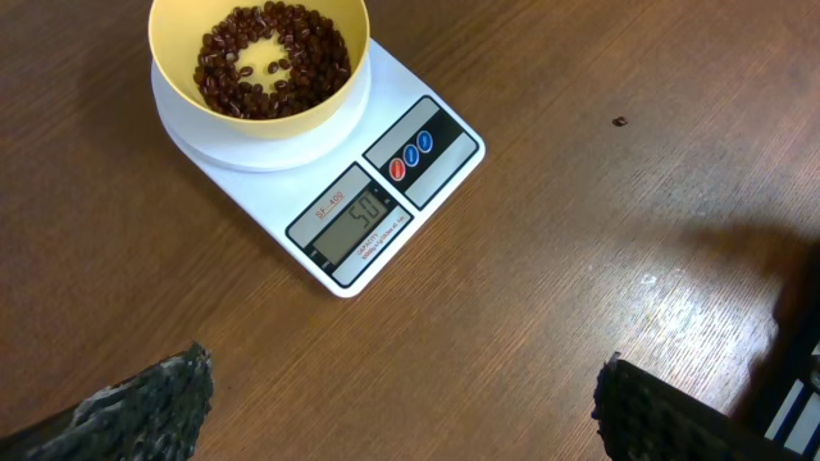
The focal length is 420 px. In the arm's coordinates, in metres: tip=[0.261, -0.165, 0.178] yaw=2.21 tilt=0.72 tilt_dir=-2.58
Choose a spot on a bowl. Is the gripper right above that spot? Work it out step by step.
Bowl: at (327, 113)
Going straight down, the gripper lands at: (388, 353)
Error right in the picture ≈ -0.040 m
Error up in the picture ≈ 0.138 m
Picture right, in the arm's axes = (cos(yaw), sin(yaw)) = (cos(2.21), sin(2.21)) = (-0.597, 0.803)
Picture up, in the arm's axes = (-sin(yaw), cos(yaw)) = (-0.803, -0.597)
Move = error right * picture right + error up * picture up = -0.040 * (-0.597, 0.803) + 0.138 * (-0.803, -0.597) = (-0.087, -0.115) m
Target = tip + move = (0.261, -0.165) + (-0.087, -0.115) = (0.174, -0.280) m
Distance to move = sqrt((-0.087)^2 + (-0.115)^2) = 0.144 m
Lined up (within 0.02 m)? 0.144 >= 0.02, so no
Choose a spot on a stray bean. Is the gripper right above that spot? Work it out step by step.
Stray bean: at (622, 122)
Going straight down, the gripper lands at: (388, 353)
Error right in the picture ≈ 0.186 m
Error up in the picture ≈ 0.183 m
Picture right, in the arm's axes = (cos(yaw), sin(yaw)) = (cos(2.21), sin(2.21)) = (-0.597, 0.803)
Picture up, in the arm's axes = (-sin(yaw), cos(yaw)) = (-0.803, -0.597)
Move = error right * picture right + error up * picture up = 0.186 * (-0.597, 0.803) + 0.183 * (-0.803, -0.597) = (-0.258, 0.040) m
Target = tip + move = (0.261, -0.165) + (-0.258, 0.040) = (0.003, -0.125) m
Distance to move = sqrt((-0.258)^2 + 0.040^2) = 0.261 m
Lined up (within 0.02 m)? 0.261 >= 0.02, so no
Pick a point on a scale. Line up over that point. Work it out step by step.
Scale: at (442, 159)
Going straight down, the gripper lands at: (388, 353)
Error right in the picture ≈ 0.035 m
Error up in the picture ≈ 0.134 m
Picture right, in the arm's axes = (cos(yaw), sin(yaw)) = (cos(2.21), sin(2.21)) = (-0.597, 0.803)
Picture up, in the arm's axes = (-sin(yaw), cos(yaw)) = (-0.803, -0.597)
Move = error right * picture right + error up * picture up = 0.035 * (-0.597, 0.803) + 0.134 * (-0.803, -0.597) = (-0.128, -0.052) m
Target = tip + move = (0.261, -0.165) + (-0.128, -0.052) = (0.133, -0.217) m
Distance to move = sqrt((-0.128)^2 + (-0.052)^2) = 0.138 m
Already lined up (within 0.02 m)? 0.138 >= 0.02, so no
